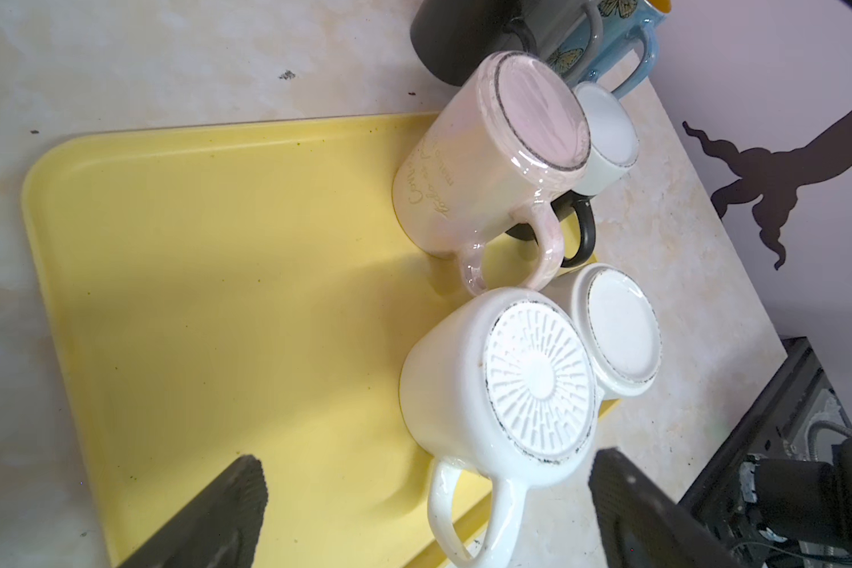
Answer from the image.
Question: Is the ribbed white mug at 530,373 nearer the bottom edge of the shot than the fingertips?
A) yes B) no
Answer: B

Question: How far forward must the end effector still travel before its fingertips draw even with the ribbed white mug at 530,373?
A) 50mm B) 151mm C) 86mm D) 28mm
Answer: C

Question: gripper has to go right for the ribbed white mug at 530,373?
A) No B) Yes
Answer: B

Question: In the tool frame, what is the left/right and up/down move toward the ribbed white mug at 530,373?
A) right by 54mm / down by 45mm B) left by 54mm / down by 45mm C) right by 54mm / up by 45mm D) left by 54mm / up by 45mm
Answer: A

